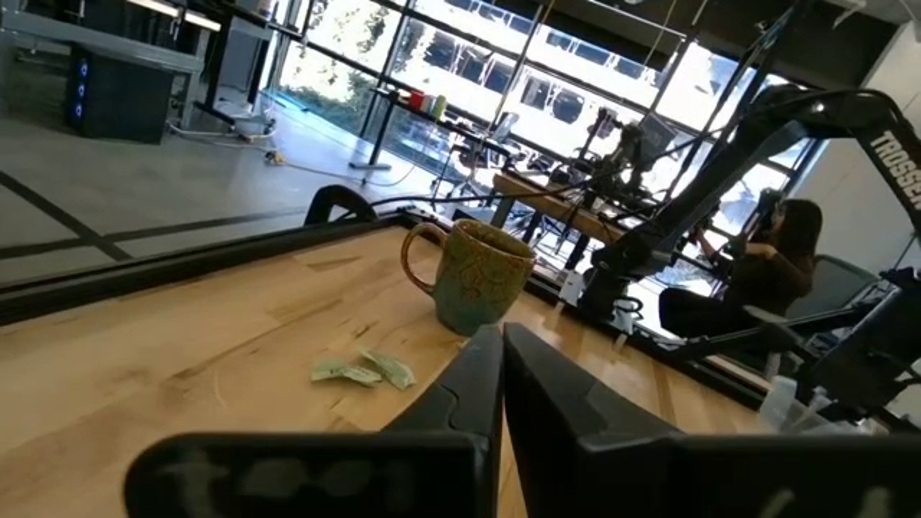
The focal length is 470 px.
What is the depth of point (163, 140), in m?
3.424
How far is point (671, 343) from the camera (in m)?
0.752
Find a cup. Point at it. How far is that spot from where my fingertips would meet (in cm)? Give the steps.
Where the fingertips would meet: at (506, 345), depth ≈ 11.0 cm
Cup: at (487, 259), depth ≈ 49.8 cm
Ahead = object depth − fingertip depth = 49.8 − 11.0 = 38.8 cm
Right of the fingertips ≈ 1.5 cm
Down from the fingertips ≈ -2.4 cm
Straight-line distance = √(ahead² + right² + down²) = √(38.8² + 1.5² + (-2.4)²) = 38.9 cm
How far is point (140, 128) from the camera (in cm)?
314.8
